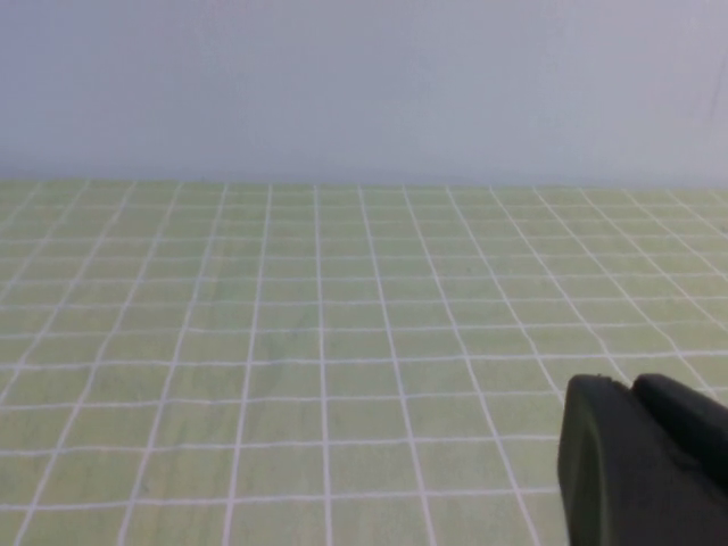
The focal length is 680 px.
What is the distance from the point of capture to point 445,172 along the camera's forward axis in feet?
2.615

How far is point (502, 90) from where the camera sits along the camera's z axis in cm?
74.8

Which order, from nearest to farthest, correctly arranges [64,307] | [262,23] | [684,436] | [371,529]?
[684,436] → [371,529] → [64,307] → [262,23]

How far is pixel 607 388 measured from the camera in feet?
0.345

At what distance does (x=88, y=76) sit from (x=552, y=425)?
589mm

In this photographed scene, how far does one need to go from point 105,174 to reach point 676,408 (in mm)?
781

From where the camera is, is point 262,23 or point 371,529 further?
point 262,23

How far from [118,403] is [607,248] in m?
0.453

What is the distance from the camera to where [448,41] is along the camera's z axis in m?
0.719

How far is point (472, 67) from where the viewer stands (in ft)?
2.406

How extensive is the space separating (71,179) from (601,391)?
80.0 centimetres

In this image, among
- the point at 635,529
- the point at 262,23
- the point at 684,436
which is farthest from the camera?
the point at 262,23

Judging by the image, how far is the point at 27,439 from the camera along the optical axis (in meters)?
0.411

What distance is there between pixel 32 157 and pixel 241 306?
0.385m

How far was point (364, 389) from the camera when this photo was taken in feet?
1.499

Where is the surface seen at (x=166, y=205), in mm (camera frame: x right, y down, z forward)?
(-208, -83, 742)

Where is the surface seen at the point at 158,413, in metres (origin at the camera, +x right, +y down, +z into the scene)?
(-0.127, 0.083, 0.434)

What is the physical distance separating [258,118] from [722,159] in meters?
0.530

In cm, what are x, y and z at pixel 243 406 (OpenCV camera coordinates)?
(-7.4, 8.0, 44.1)

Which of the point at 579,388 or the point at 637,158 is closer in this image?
the point at 579,388

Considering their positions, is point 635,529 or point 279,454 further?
point 279,454

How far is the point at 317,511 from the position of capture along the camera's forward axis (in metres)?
0.365

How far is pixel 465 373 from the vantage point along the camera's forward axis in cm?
47.2
